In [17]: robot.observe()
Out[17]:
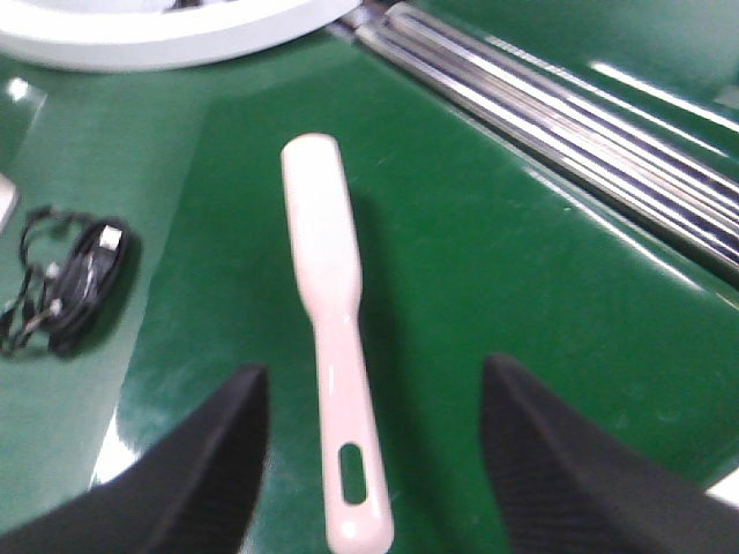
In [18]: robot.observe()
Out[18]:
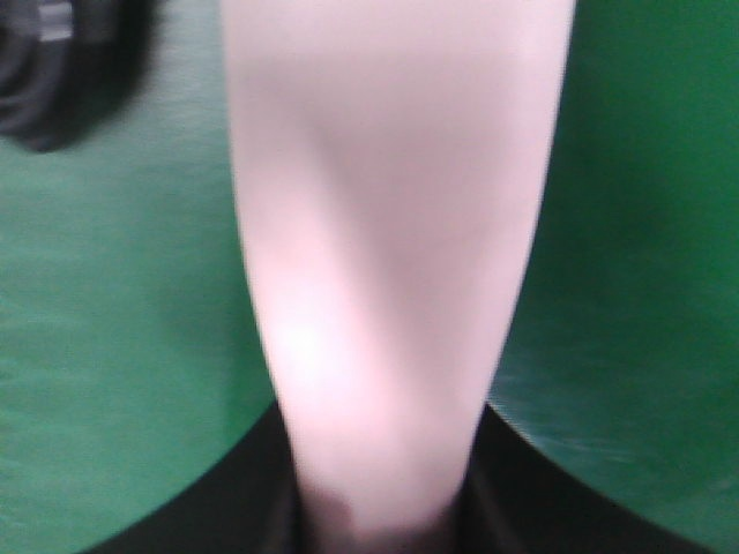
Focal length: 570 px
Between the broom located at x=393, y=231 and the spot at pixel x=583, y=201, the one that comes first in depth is the broom located at x=393, y=231.
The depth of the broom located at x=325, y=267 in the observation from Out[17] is 32.2 cm.
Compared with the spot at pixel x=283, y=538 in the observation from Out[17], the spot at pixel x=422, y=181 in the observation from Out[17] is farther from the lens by 14.4 cm.
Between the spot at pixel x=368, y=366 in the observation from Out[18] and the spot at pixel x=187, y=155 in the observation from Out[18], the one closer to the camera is the spot at pixel x=368, y=366 in the observation from Out[18].
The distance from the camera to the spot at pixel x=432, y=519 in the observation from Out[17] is 29.6 cm.
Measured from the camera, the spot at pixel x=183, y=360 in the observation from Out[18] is 17.6 cm away.
